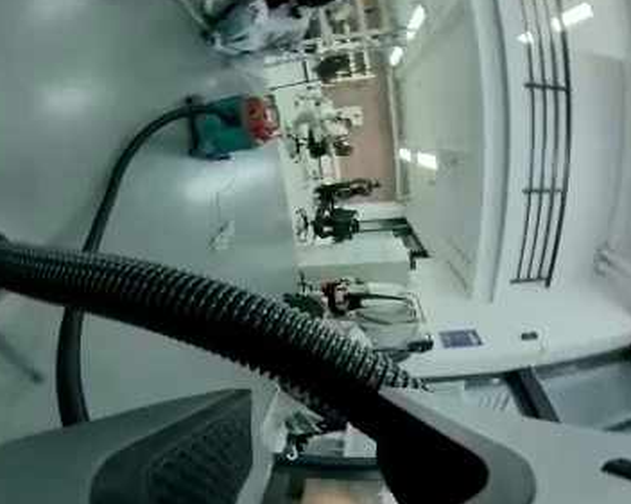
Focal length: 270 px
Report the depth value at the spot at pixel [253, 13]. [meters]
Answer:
1.332
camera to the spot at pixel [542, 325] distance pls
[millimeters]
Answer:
2729
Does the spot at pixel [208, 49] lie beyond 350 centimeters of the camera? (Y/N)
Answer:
N.
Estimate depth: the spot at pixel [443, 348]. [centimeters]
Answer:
277.2
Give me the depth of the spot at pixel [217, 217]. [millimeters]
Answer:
1651
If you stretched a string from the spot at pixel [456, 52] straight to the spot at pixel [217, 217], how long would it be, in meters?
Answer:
4.183
